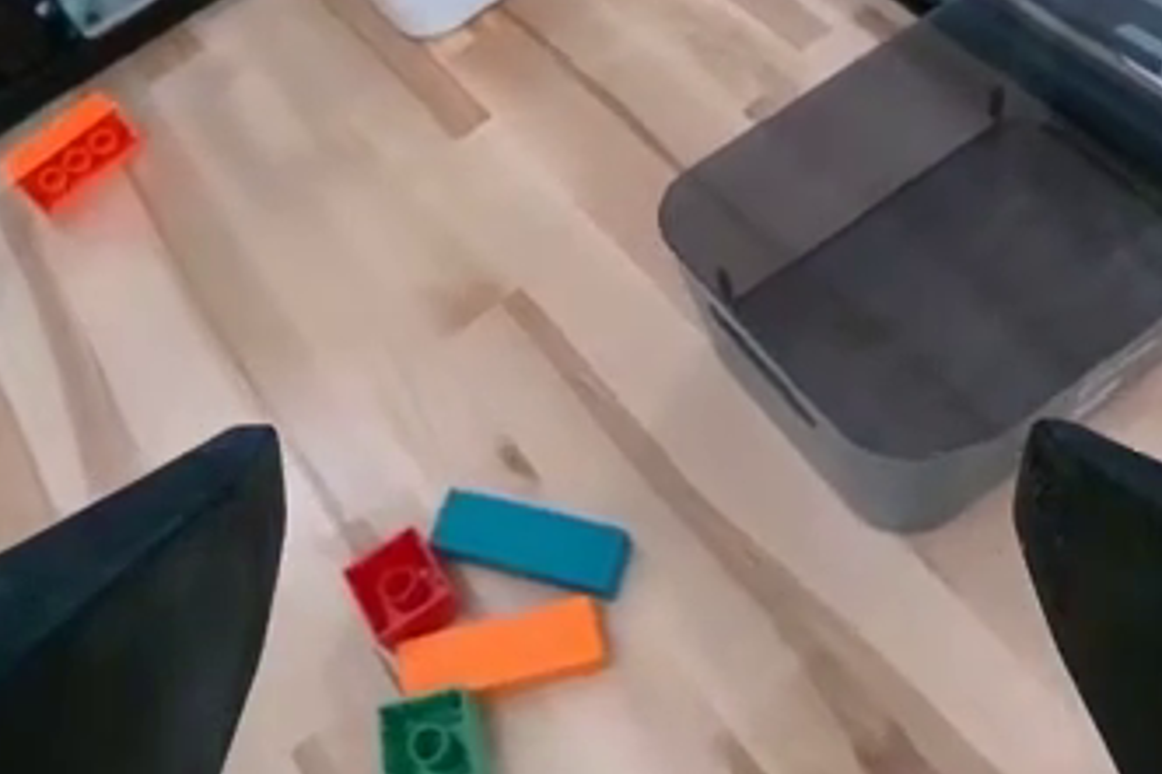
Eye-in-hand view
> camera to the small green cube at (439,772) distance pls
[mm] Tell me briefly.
In camera coordinates, the small green cube at (439,772) has a depth of 379 millimeters.
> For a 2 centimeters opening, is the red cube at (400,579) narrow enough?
Nope
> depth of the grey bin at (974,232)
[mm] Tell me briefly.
The camera is separated from the grey bin at (974,232) by 465 millimeters.
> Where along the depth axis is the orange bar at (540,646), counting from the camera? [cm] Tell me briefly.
In this image, the depth of the orange bar at (540,646) is roughly 39.6 centimeters.
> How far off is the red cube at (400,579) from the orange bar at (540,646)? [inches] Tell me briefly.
distance from the orange bar at (540,646) to the red cube at (400,579) is roughly 2.3 inches
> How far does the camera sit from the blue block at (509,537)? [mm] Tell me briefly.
The depth of the blue block at (509,537) is 423 millimeters.
